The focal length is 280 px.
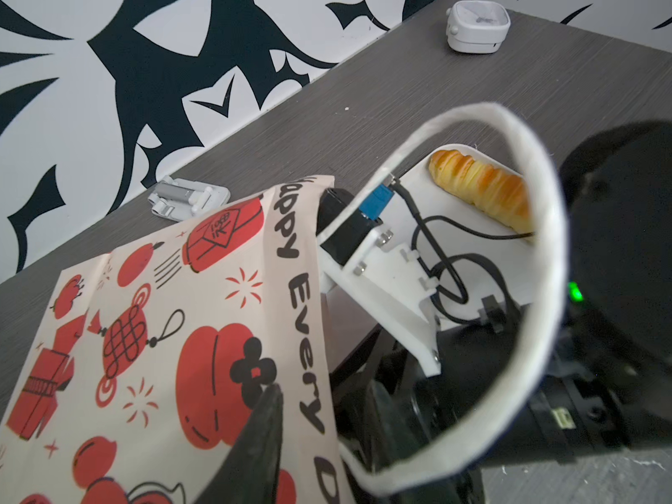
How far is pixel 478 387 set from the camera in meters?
0.121

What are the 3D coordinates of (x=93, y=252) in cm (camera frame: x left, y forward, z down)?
(35.1, 38.8, 0.0)

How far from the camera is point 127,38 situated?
0.341 m

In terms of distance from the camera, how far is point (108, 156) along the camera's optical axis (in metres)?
0.403

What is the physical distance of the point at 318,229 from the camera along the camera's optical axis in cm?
14.2

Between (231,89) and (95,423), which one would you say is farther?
(231,89)

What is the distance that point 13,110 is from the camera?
0.312m

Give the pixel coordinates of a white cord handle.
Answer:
(541,196)

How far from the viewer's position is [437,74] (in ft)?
1.571

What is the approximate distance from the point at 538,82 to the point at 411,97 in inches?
7.47

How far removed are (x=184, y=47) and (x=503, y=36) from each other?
19.86 inches

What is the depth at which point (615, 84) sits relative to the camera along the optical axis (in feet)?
1.376

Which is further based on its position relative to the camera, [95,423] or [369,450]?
[95,423]

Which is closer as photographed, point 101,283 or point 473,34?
point 101,283

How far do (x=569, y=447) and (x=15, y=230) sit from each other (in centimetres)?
62.0

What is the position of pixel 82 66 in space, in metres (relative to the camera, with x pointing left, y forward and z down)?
(0.322, 0.330, -0.219)

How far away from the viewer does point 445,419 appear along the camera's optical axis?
12.3 cm

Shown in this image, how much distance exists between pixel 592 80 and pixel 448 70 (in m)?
0.203
